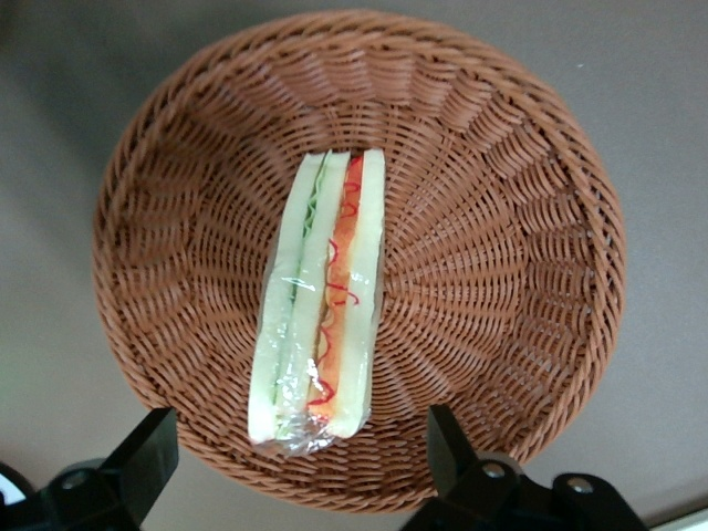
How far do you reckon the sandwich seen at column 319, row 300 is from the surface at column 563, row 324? Approximately 5.7 inches.
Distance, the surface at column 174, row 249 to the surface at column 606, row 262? approx 9.8 inches
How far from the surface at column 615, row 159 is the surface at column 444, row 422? It's about 8.2 inches.
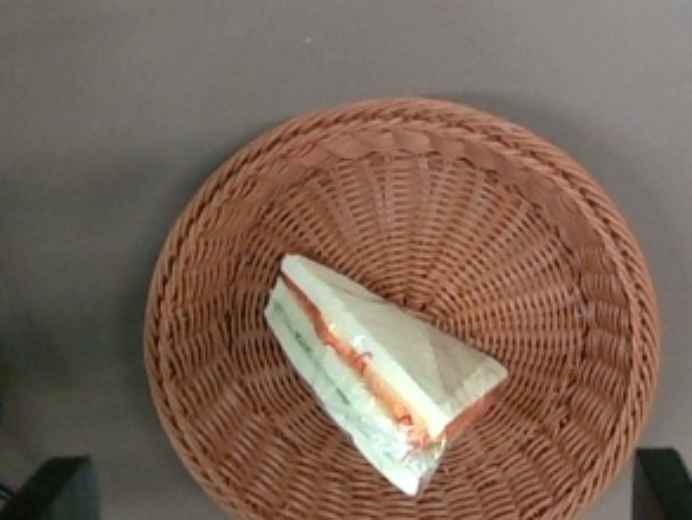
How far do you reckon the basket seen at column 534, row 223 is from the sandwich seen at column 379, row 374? Approximately 5.2 inches.
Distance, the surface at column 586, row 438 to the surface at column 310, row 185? approx 8.8 inches
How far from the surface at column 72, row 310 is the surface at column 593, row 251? It's about 12.8 inches.
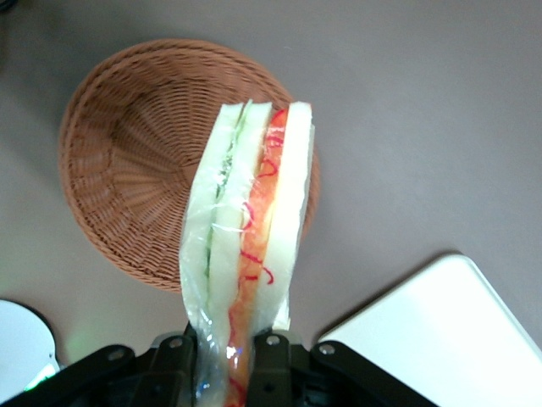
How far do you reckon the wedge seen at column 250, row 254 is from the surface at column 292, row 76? Approximately 11.9 inches.
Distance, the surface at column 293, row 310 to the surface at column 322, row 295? approx 2.0 inches
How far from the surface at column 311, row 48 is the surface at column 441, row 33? It's about 5.7 inches.
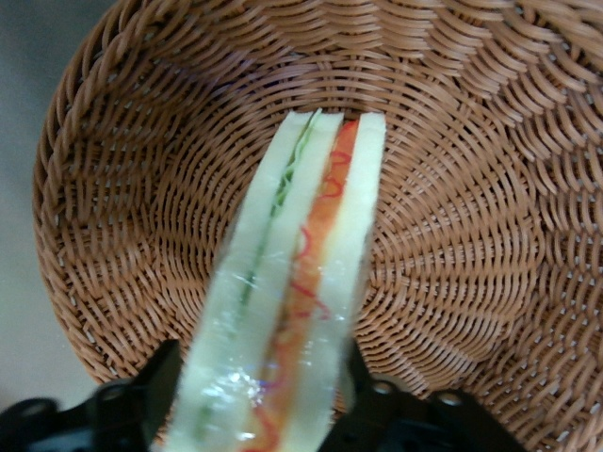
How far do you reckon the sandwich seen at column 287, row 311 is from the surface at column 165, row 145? Approximately 4.8 inches.
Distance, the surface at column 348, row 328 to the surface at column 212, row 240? approx 4.4 inches
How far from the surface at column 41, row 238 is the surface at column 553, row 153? It's about 9.5 inches.
